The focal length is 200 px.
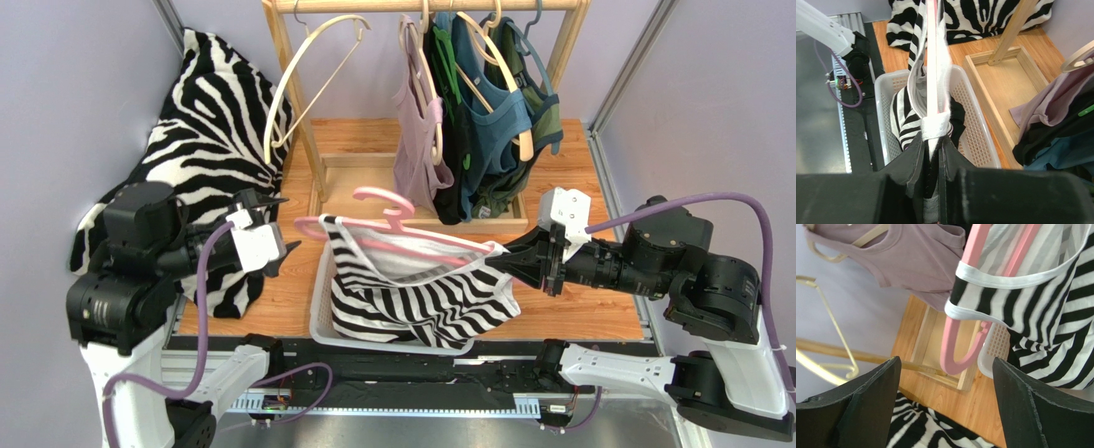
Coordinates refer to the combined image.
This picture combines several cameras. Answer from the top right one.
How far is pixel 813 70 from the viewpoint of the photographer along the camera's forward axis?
64.1cm

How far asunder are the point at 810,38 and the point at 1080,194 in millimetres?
889

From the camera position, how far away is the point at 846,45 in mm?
501

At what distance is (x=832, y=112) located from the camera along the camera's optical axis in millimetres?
586

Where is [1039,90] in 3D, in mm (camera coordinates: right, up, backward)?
(331, 76, -727)

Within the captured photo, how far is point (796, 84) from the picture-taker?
0.610 m

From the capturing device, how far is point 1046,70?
2.607 feet

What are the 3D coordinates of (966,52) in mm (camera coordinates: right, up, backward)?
(80, 227, -777)

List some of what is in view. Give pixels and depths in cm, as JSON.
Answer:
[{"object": "pink bar", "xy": [933, 56], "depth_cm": 13.1}, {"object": "strap", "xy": [934, 126], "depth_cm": 11.6}]

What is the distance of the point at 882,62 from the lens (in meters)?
0.701

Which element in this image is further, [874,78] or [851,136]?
[874,78]

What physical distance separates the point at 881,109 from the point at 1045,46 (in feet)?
2.380

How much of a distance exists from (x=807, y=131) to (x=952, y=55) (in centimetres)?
54.8

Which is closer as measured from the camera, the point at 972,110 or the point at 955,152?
the point at 955,152

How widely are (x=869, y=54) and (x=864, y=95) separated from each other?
135mm

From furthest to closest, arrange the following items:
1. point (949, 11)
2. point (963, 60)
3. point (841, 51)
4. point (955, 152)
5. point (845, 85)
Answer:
point (963, 60) → point (949, 11) → point (845, 85) → point (841, 51) → point (955, 152)

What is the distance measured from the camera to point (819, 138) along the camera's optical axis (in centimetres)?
54.7

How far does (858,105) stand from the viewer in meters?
0.607
